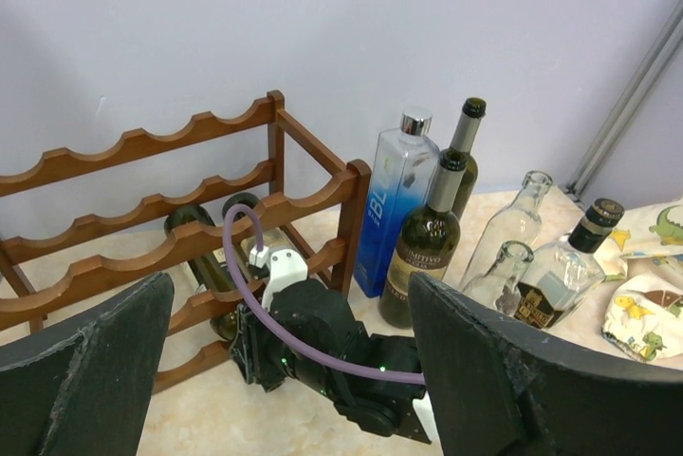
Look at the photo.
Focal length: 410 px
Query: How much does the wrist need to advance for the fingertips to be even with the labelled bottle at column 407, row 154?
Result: 295 mm.
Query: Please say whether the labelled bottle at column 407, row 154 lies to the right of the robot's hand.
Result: Yes.
